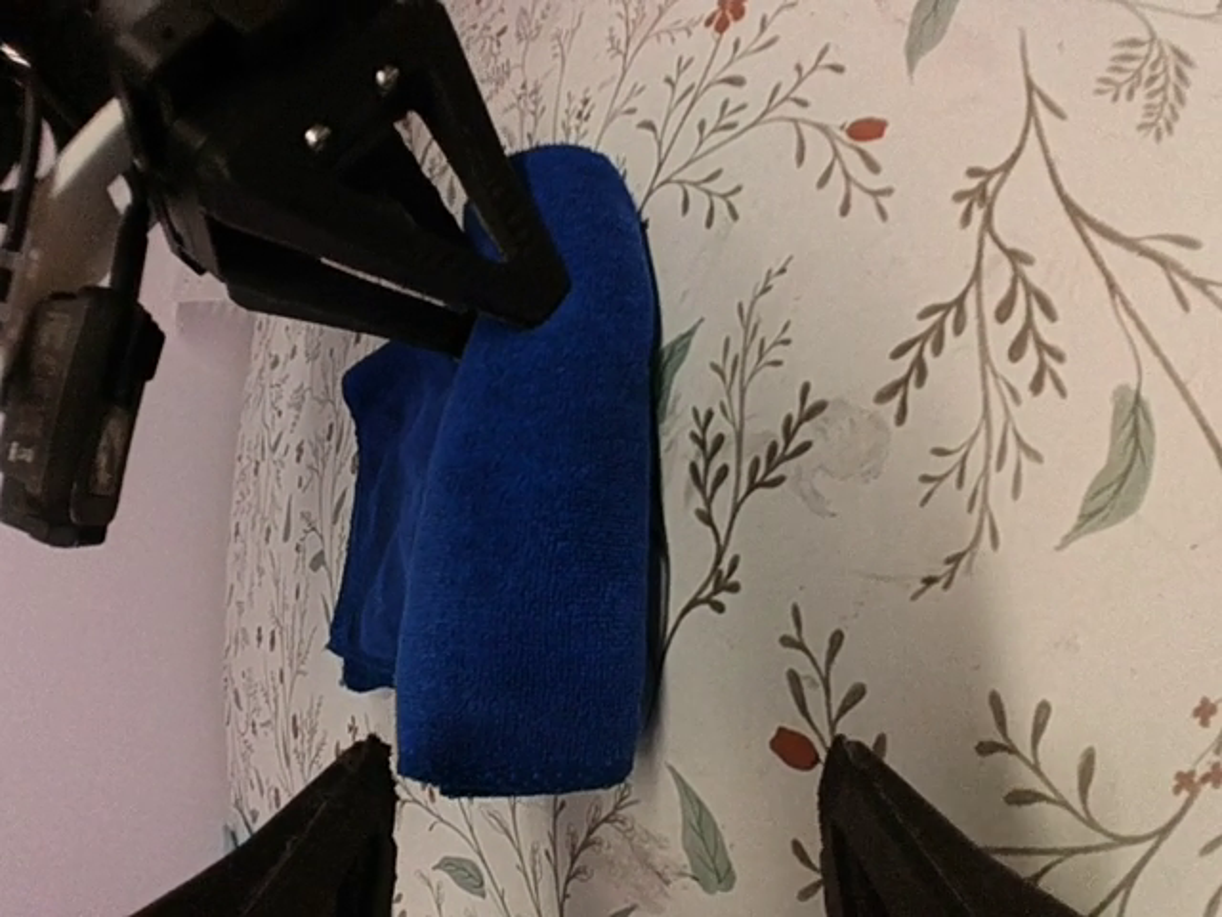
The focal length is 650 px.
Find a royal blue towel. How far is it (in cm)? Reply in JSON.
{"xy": [520, 677], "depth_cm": 12.2}
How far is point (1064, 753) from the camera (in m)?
0.078
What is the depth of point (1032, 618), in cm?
8.8
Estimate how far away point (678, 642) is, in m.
0.142
